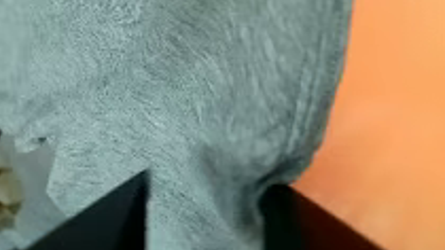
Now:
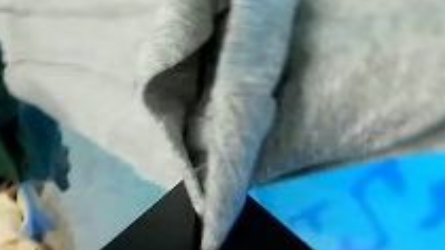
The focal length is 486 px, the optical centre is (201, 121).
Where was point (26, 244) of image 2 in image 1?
out of view
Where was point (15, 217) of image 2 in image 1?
out of view
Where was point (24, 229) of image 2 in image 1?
out of view
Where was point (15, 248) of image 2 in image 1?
out of view
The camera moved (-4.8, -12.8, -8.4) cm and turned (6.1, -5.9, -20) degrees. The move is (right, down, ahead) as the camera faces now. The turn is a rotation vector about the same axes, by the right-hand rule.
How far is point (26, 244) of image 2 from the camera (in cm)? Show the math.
Same point in image 1: out of view, so can't triangulate
Depth ≈ 80.3 cm
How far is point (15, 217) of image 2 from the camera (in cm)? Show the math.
Same point in image 1: out of view, so can't triangulate
Depth ≈ 79.1 cm
